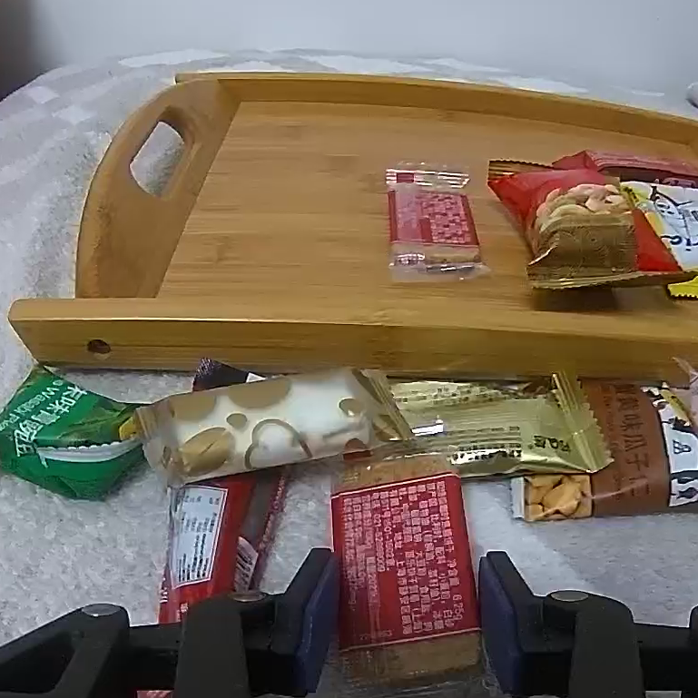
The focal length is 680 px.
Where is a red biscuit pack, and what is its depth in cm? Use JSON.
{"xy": [434, 235], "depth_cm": 26.6}
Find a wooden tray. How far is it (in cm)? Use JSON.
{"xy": [273, 212], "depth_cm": 28.2}
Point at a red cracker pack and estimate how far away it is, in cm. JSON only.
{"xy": [405, 566], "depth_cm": 15.0}
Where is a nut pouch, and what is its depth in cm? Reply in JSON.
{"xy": [586, 231], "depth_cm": 23.3}
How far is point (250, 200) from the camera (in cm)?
28.9
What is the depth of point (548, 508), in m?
0.195
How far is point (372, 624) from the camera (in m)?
0.141
